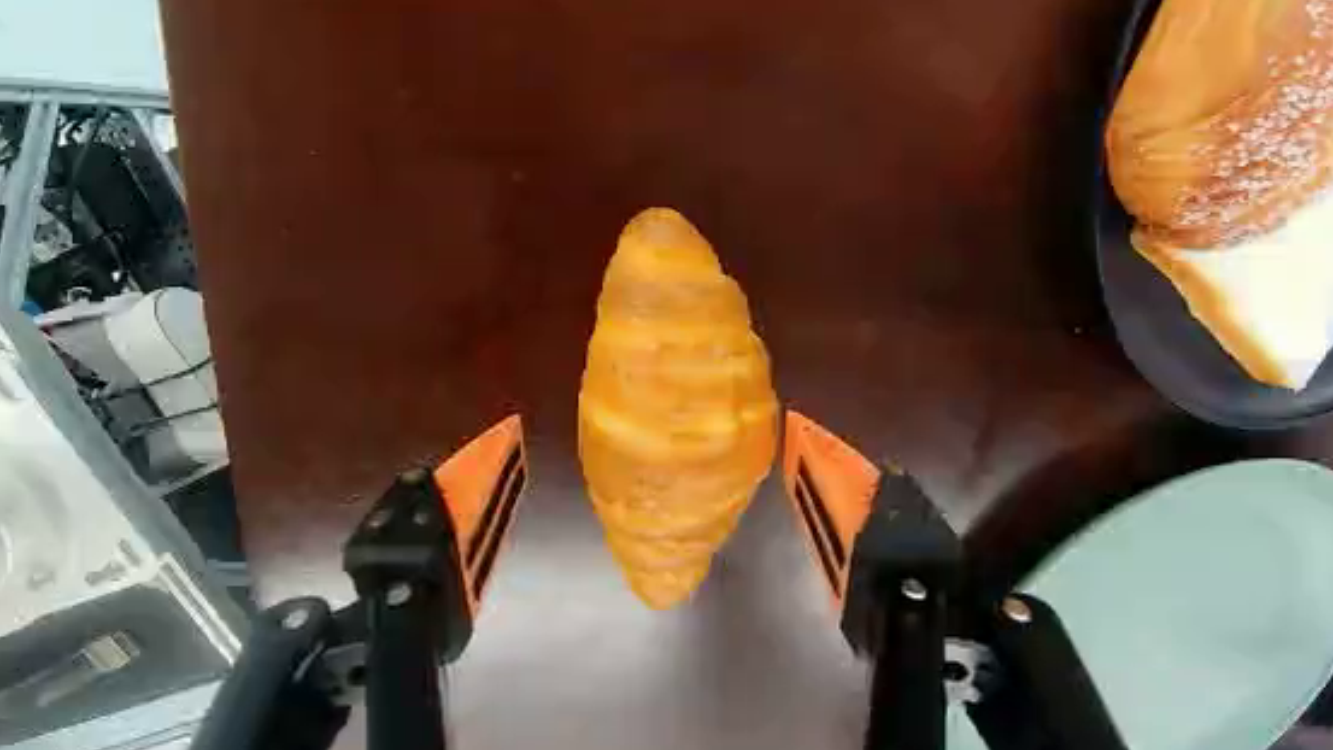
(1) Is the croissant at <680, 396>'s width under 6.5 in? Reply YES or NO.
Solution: YES
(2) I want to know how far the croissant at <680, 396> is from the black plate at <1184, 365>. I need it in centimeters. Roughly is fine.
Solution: That's roughly 23 cm.
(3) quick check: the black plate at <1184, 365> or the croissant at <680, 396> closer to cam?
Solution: It looks like the croissant is nearer.
